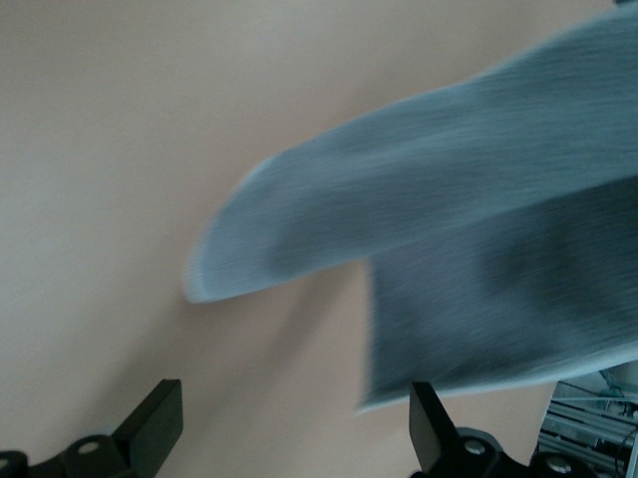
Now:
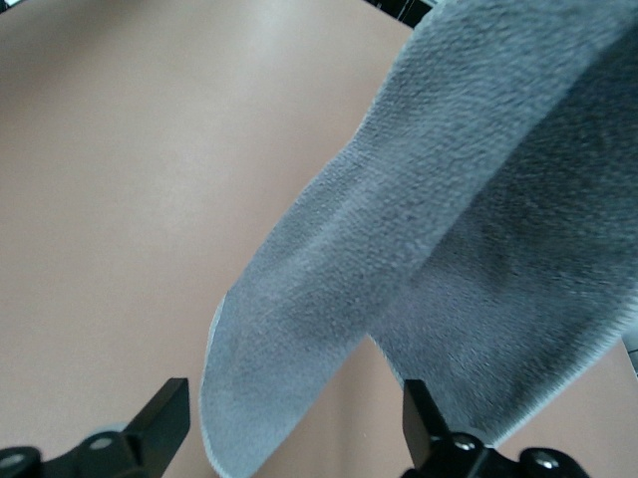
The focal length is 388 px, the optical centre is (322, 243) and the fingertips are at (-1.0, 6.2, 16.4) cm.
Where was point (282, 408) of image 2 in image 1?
[264, 267]
